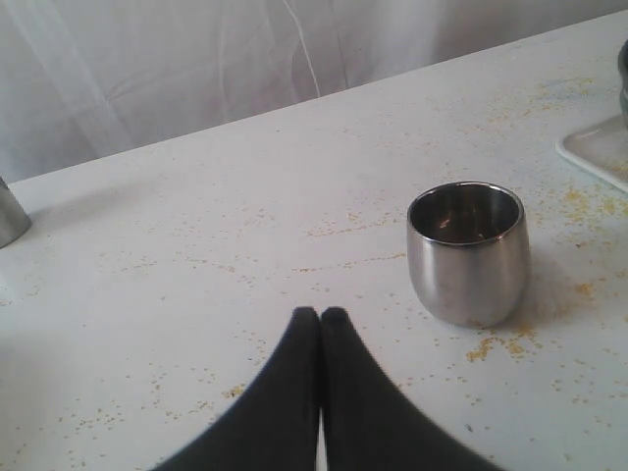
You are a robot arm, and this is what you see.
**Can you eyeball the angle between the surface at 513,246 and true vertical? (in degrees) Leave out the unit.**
4

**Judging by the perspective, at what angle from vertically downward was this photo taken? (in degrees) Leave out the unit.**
54

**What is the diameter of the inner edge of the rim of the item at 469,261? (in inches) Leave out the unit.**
2

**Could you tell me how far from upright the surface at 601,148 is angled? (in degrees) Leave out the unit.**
89

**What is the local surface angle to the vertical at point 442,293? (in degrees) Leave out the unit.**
0

